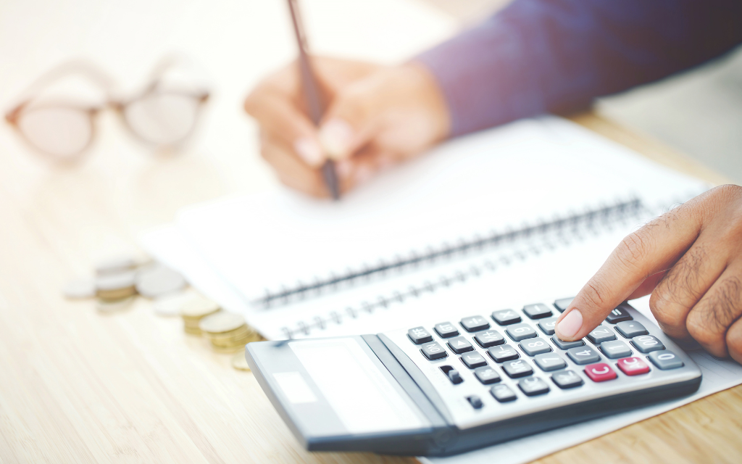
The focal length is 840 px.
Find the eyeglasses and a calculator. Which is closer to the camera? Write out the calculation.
Eyeglasses: pixel (78, 119), depth ≈ 56.1 cm
Calculator: pixel (468, 380), depth ≈ 32.2 cm
Compare the depths: 32.2 < 56.1
Closer: calculator
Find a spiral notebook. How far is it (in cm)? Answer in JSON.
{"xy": [427, 233], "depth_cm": 43.8}
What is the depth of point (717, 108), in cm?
73.5
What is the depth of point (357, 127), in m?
0.518
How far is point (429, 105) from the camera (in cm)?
58.0
